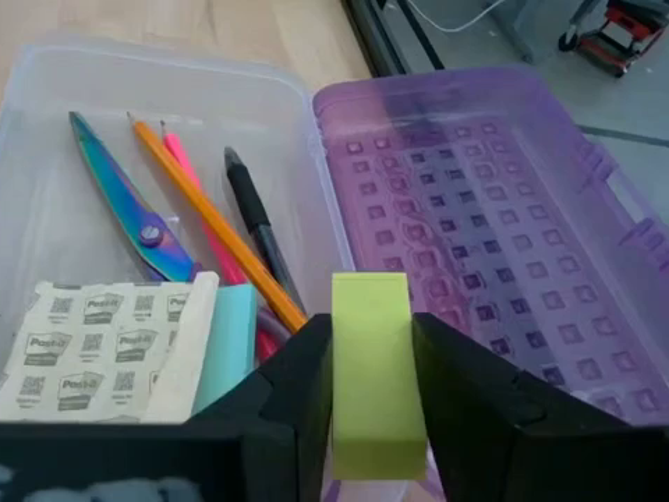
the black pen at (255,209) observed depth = 20.7cm
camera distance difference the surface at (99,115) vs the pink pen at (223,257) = 3.5cm
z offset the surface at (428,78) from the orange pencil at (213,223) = 7.5cm
